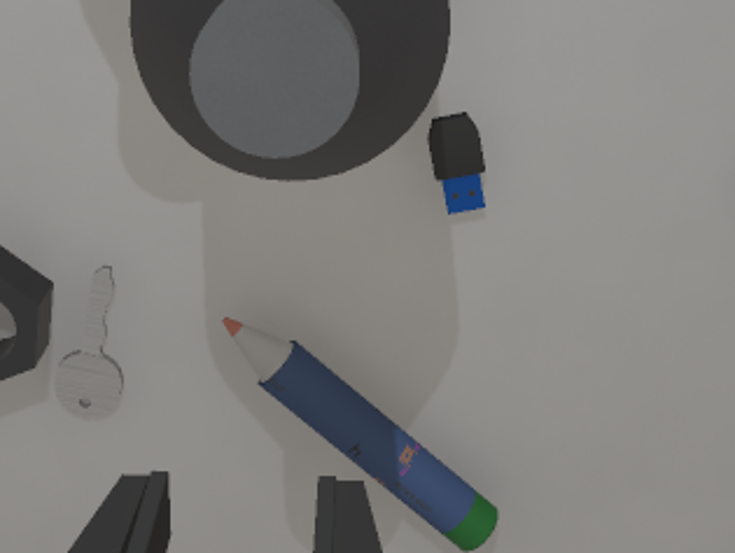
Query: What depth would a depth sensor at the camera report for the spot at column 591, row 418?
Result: 434 millimeters
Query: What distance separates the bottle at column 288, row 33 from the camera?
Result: 217 millimeters
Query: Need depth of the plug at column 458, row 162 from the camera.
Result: 393 millimeters
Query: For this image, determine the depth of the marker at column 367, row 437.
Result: 415 millimeters
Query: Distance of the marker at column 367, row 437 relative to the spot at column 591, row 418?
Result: 78 millimeters
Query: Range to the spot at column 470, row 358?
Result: 425 millimeters
